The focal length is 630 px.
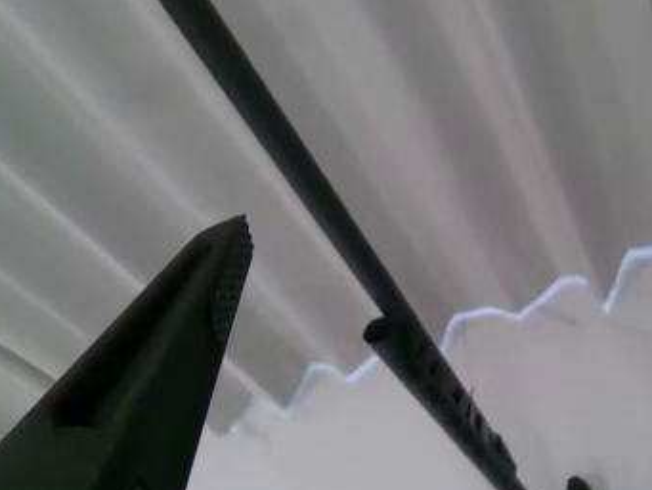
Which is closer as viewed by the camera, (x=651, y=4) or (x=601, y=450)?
(x=651, y=4)

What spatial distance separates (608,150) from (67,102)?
0.898 m

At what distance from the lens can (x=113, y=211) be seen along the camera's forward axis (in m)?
1.140

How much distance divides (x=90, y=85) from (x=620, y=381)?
1.013m

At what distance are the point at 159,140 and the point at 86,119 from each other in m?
0.108

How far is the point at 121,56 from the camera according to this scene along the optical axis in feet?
3.190

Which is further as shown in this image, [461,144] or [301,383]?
[301,383]

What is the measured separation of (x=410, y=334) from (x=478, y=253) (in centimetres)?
80.1

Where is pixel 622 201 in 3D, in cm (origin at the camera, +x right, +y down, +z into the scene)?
(57.6, -8.3, 112.3)

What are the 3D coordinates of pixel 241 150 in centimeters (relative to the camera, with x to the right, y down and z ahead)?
(-13.3, -15.7, 107.4)

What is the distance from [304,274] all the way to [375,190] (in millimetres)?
233

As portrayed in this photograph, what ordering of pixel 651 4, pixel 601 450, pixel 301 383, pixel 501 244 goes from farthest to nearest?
pixel 301 383, pixel 501 244, pixel 601 450, pixel 651 4

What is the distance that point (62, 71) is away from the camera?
98.7cm

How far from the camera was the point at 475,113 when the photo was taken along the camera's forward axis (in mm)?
1022

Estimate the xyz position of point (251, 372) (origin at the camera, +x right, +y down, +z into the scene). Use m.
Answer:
(-0.151, 0.276, 1.371)

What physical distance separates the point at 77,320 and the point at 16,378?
236 millimetres

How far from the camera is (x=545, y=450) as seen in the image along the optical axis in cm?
105.5

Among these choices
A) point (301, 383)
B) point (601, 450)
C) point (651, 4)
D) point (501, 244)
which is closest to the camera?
point (651, 4)

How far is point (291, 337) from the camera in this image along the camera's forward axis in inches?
53.63

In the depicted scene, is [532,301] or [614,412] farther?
[532,301]

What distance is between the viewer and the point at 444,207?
3.767 feet

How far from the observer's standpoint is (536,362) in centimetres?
117.7

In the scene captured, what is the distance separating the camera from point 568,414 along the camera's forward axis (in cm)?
107.4
